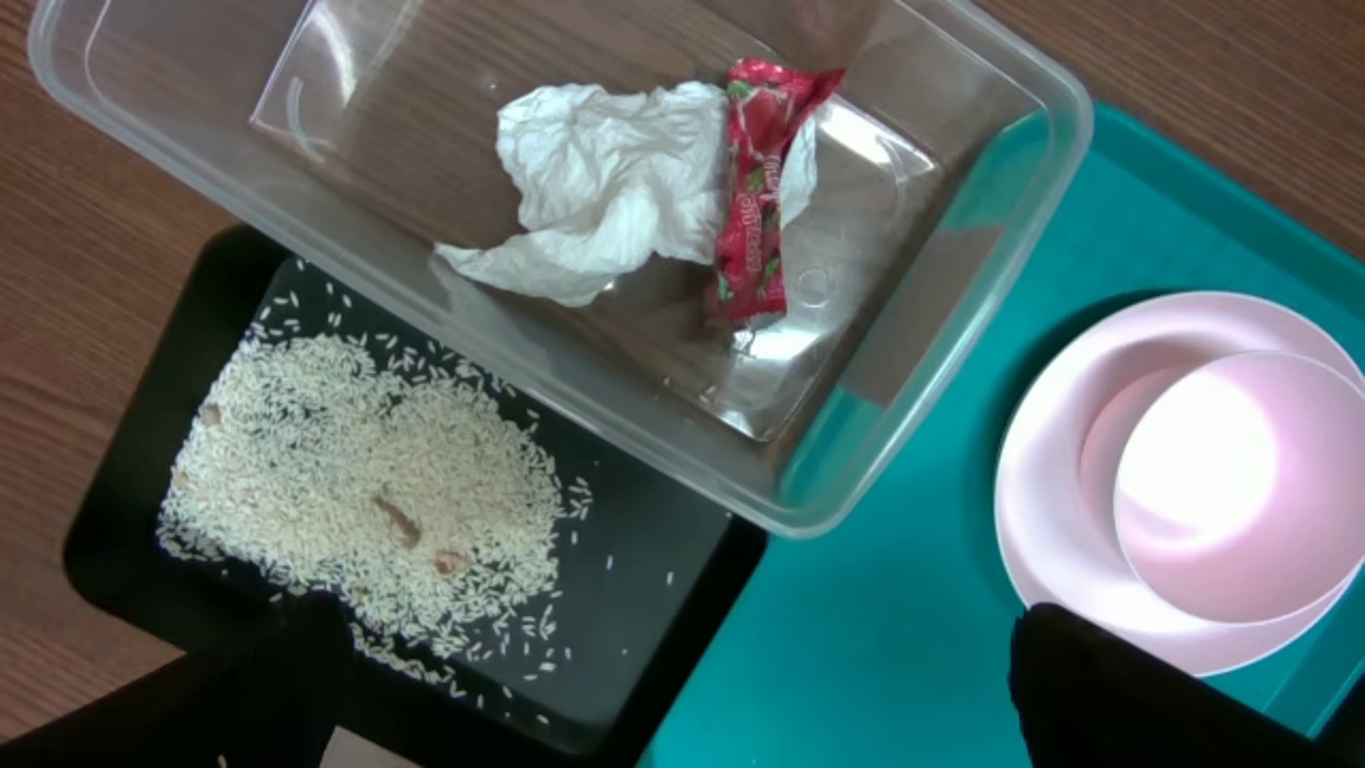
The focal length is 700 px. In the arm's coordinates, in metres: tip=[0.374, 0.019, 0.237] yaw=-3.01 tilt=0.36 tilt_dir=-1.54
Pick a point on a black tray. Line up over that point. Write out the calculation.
Black tray: pixel (655, 525)
Going straight down, the gripper lands at: (665, 434)
Gap right in the image ≈ -0.004 m
Gap up in the image ≈ -0.059 m
Image right, in the arm's axes = (cos(yaw), sin(yaw)) = (cos(-3.01), sin(-3.01)) = (-0.991, -0.131)
Image up, in the arm's axes = (-sin(yaw), cos(yaw)) = (0.131, -0.991)
Move = gap right * image right + gap up * image up = -0.004 * (-0.991, -0.131) + (-0.059) * (0.131, -0.991) = (-0.004, 0.059) m
New position = tip + move = (0.374, 0.019) + (-0.004, 0.059) = (0.370, 0.078) m
Length of the move = sqrt((-0.004)^2 + 0.059^2) = 0.059 m
Lined up to begin with (within 0.02 m)? 0.059 >= 0.02, so no
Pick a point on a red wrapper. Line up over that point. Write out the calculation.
Red wrapper: pixel (779, 94)
Going straight down, the gripper lands at: (665, 434)
Gap right in the image ≈ 0.049 m
Gap up in the image ≈ 0.140 m
Image right, in the arm's axes = (cos(yaw), sin(yaw)) = (cos(-3.01), sin(-3.01)) = (-0.991, -0.131)
Image up, in the arm's axes = (-sin(yaw), cos(yaw)) = (0.131, -0.991)
Move = gap right * image right + gap up * image up = 0.049 * (-0.991, -0.131) + 0.140 * (0.131, -0.991) = (-0.030, -0.145) m
New position = tip + move = (0.374, 0.019) + (-0.030, -0.145) = (0.344, -0.126) m
Length of the move = sqrt((-0.030)^2 + (-0.145)^2) = 0.148 m
Lined up to begin with (within 0.02 m)? 0.148 >= 0.02, so no
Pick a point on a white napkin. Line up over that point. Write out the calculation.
White napkin: pixel (613, 158)
Going straight down, the gripper lands at: (665, 434)
Gap right in the image ≈ -0.022 m
Gap up in the image ≈ 0.107 m
Image right, in the arm's axes = (cos(yaw), sin(yaw)) = (cos(-3.01), sin(-3.01)) = (-0.991, -0.131)
Image up, in the arm's axes = (-sin(yaw), cos(yaw)) = (0.131, -0.991)
Move = gap right * image right + gap up * image up = -0.022 * (-0.991, -0.131) + 0.107 * (0.131, -0.991) = (0.036, -0.103) m
New position = tip + move = (0.374, 0.019) + (0.036, -0.103) = (0.410, -0.084) m
Length of the move = sqrt(0.036^2 + (-0.103)^2) = 0.109 m
Lined up to begin with (within 0.02 m)? 0.109 >= 0.02, so no
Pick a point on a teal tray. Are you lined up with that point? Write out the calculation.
Teal tray: pixel (849, 673)
Going straight down, the gripper lands at: (665, 434)
Gap right in the image ≈ 0.096 m
Gap up in the image ≈ -0.137 m
Image right, in the arm's axes = (cos(yaw), sin(yaw)) = (cos(-3.01), sin(-3.01)) = (-0.991, -0.131)
Image up, in the arm's axes = (-sin(yaw), cos(yaw)) = (0.131, -0.991)
Move = gap right * image right + gap up * image up = 0.096 * (-0.991, -0.131) + (-0.137) * (0.131, -0.991) = (-0.113, 0.123) m
New position = tip + move = (0.374, 0.019) + (-0.113, 0.123) = (0.261, 0.142) m
Length of the move = sqrt((-0.113)^2 + 0.123^2) = 0.167 m
Lined up (within 0.02 m)? 0.167 >= 0.02, so no
